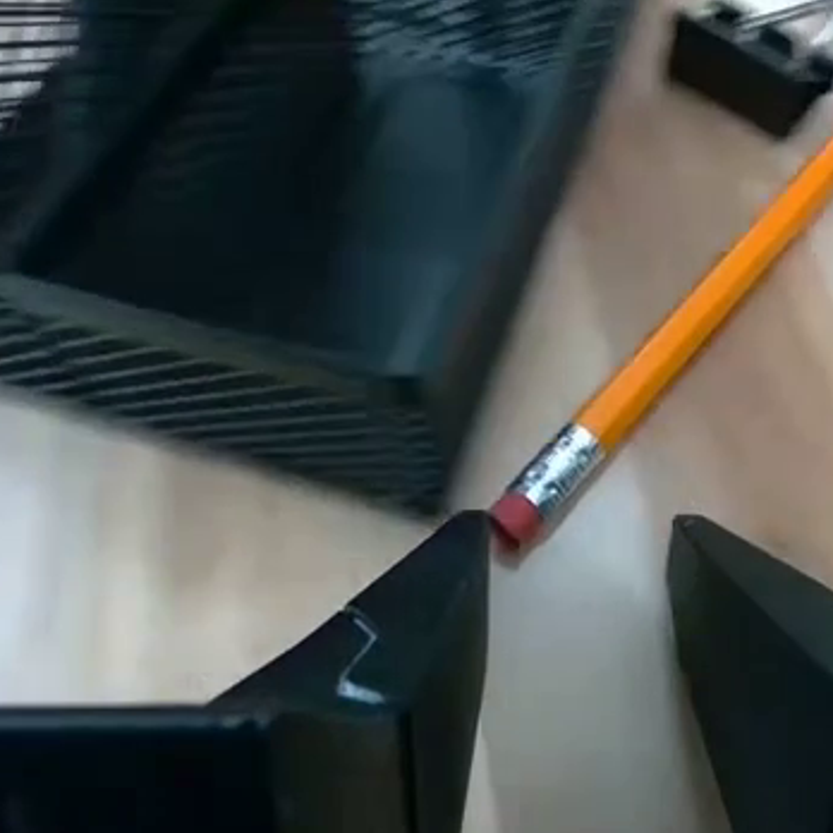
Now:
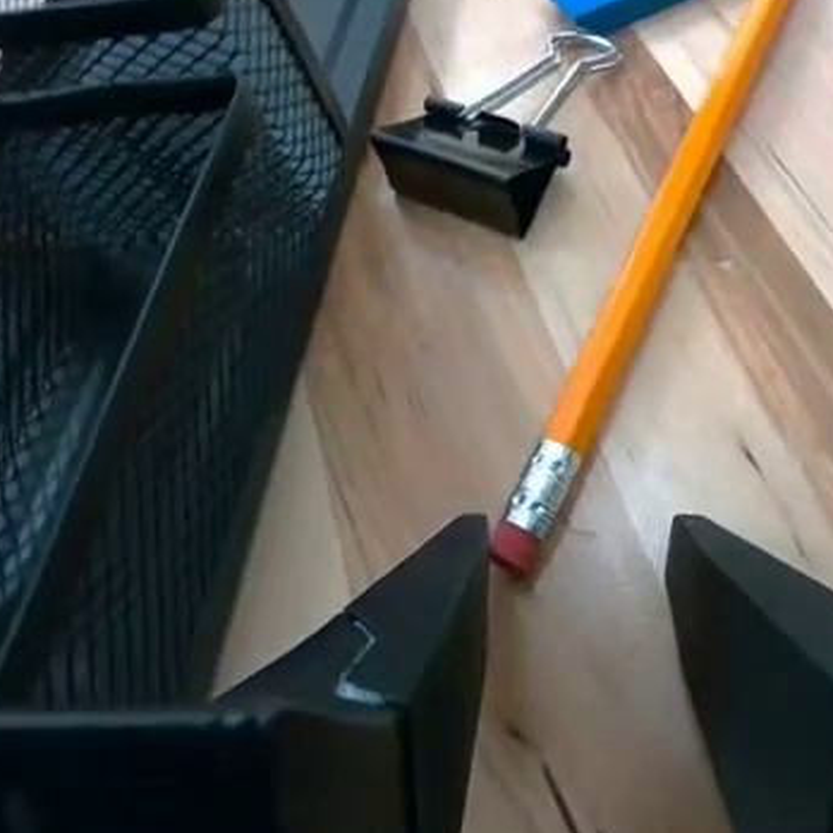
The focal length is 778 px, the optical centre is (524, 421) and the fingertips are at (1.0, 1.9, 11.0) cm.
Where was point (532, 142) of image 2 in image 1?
[816, 62]
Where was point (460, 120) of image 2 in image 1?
[739, 25]
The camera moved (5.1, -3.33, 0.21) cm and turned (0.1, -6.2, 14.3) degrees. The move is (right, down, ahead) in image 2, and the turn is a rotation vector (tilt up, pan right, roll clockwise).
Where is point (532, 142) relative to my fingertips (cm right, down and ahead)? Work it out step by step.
Match in image 1: (816, 62)
Lens distortion: small
Without the rotation = (816, 62) rotated by (-0.1, 6.2, -14.3) degrees = (811, -25)
Shift in x = 811 - 532 = 279 px
Pixels from centre = 811 - 524 = 287 px
Depth = (focal length · move right - pixels from centre · move ahead) / shift = (778 · 5.1 - 287 · 0.21) / 279 = (3967.8 - 60.27) / 279 = 3907.53 / 279 = 14.0 cm
Right of the camera = (x - centre x) · depth / focal length = (532 - 524) · 14.0 / 778 = 0.1 cm
Down from the camera = (y - centre y) · depth / focal length = (142 - 421) · 14.0 / 778 = -5.0 cm
From the fingertips = (right, down, depth) - fingertips = (0.1, -5.0, 14.0) - (1.0, 1.9, 11.0) = (-0.9, -6.9, 3.0) cm
Would the fingertips close on that exact spot? no
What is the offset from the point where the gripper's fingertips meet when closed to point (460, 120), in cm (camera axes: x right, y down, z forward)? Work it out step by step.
Match in image 1: (739, 25)
Lens distortion: small
Without the rotation = (739, 25) rotated by (-0.1, 6.2, -14.3) degrees = (722, -38)
Shift in x = 722 - 460 = 262 px
Pixels from centre = 722 - 524 = 198 px
Depth = (focal length · move right - pixels from centre · move ahead) / shift = (778 · 5.1 - 198 · 0.21) / 262 = (3967.8 - 41.58) / 262 = 3926.22 / 262 = 15.0 cm
Right of the camera = (x - centre x) · depth / focal length = (460 - 524) · 15.0 / 778 = -1.2 cm
Down from the camera = (y - centre y) · depth / focal length = (120 - 421) · 15.0 / 778 = -5.8 cm
From the fingertips = (right, down, depth) - fingertips = (-1.2, -5.8, 15.0) - (1.0, 1.9, 11.0) = (-2.2, -7.7, 4.0) cm
Would the fingertips close on that exact spot? no
